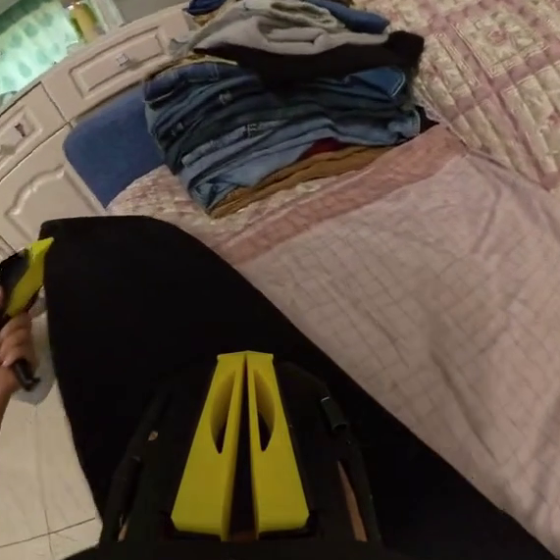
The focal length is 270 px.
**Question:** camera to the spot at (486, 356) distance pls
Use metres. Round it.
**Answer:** 0.23 metres

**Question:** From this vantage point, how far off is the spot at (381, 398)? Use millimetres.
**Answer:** 225 millimetres

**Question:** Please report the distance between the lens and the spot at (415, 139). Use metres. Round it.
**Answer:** 0.46 metres

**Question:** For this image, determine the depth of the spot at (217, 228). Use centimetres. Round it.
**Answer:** 46 centimetres

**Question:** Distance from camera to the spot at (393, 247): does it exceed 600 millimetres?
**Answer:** No

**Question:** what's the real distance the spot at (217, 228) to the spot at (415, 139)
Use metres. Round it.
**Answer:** 0.39 metres

